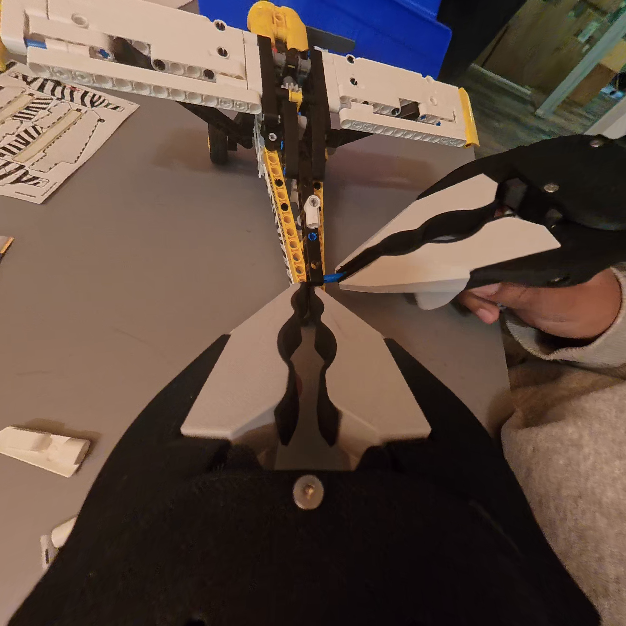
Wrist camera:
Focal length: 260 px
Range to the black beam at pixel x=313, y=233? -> 15.1 cm.
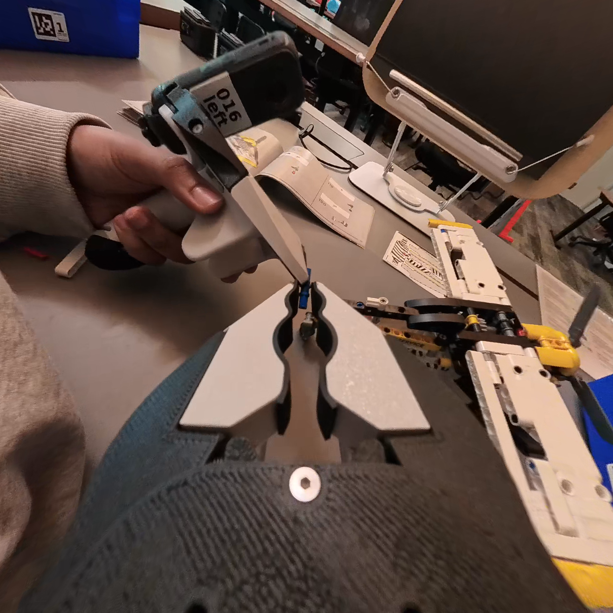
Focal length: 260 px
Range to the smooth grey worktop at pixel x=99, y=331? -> 18.0 cm.
